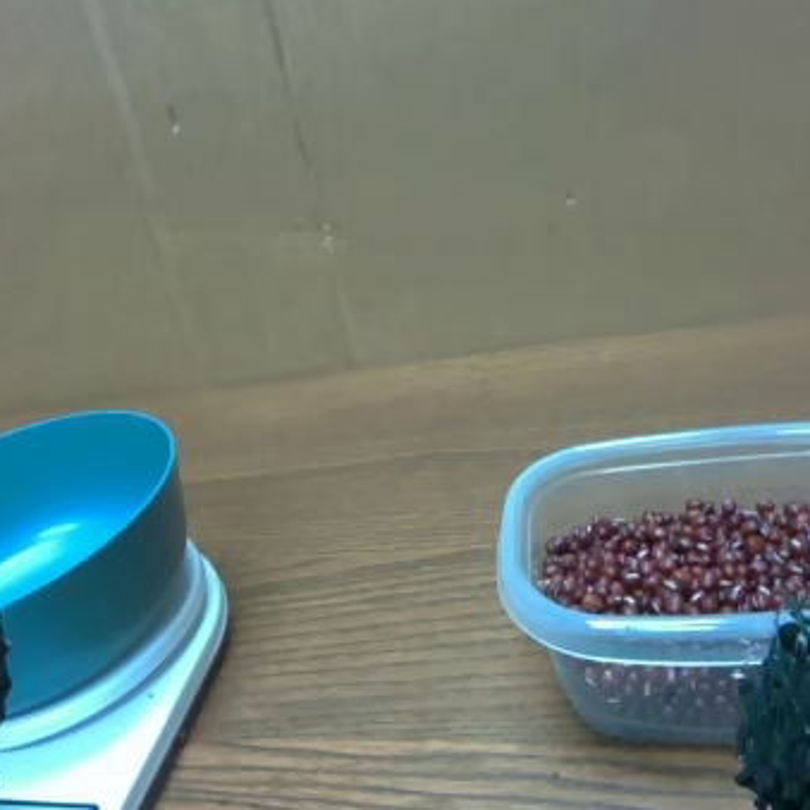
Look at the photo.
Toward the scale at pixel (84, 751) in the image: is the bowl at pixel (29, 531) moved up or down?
down
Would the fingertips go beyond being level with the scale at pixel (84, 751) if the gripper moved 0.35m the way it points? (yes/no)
Yes
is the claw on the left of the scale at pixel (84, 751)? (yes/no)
No
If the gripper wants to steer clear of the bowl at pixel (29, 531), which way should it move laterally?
right
